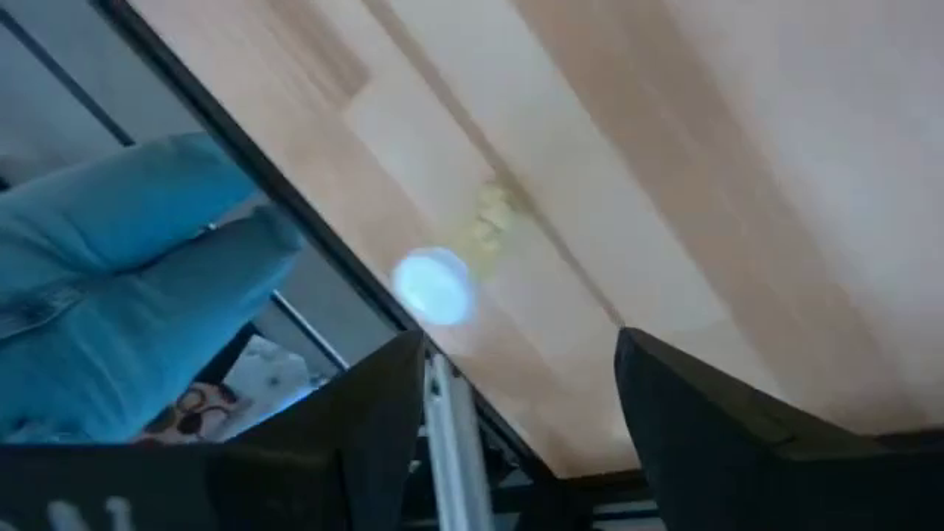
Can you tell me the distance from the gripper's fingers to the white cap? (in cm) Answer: 4.5
